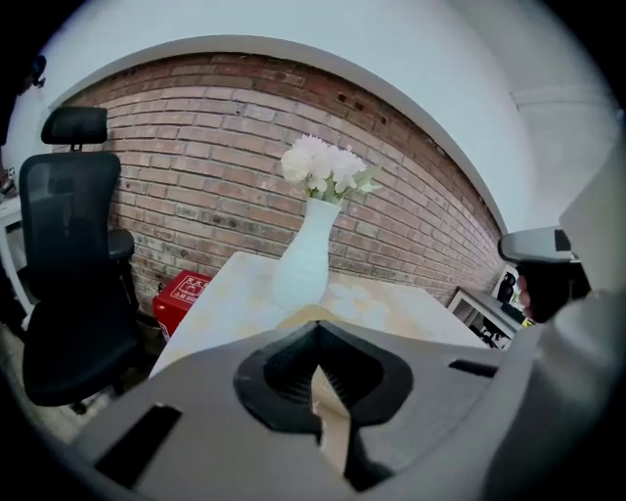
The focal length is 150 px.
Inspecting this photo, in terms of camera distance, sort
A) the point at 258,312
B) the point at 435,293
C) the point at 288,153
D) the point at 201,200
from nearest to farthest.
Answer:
1. the point at 288,153
2. the point at 258,312
3. the point at 201,200
4. the point at 435,293

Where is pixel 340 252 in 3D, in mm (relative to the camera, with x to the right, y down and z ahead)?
(120, 18, 649)

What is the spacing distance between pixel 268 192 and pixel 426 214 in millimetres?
783

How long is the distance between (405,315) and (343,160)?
0.421 meters

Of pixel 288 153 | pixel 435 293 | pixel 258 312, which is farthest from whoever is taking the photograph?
pixel 435 293

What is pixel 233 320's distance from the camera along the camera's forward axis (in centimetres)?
20.4

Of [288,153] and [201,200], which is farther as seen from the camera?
[201,200]

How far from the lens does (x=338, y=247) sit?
0.636m

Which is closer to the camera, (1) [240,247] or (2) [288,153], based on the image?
(2) [288,153]

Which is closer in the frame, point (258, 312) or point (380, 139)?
point (258, 312)

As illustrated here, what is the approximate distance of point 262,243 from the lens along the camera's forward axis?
572 millimetres

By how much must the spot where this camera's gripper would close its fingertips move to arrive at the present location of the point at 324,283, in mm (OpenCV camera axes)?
(11, 9, 151)

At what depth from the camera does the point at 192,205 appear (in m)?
0.467

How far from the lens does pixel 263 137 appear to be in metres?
0.437

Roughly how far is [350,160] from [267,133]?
1.441 feet

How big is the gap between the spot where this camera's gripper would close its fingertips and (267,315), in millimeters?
170

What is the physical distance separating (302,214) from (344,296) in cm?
34.0

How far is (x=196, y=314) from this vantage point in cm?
18.3

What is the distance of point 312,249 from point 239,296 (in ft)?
0.552

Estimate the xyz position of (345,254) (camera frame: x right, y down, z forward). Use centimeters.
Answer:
(14.4, 2.7, 65.6)

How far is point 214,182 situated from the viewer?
0.458m

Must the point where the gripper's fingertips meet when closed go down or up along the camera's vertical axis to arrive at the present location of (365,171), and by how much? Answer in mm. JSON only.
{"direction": "up", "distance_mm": 163}

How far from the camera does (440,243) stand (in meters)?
0.754

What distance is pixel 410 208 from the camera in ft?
2.084

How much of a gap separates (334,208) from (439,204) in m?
0.819

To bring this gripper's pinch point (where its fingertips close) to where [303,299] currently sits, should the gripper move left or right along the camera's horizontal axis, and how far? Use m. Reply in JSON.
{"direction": "left", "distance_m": 0.026}

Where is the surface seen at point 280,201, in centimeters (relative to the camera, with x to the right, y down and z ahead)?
(-12.5, -17.9, 52.9)
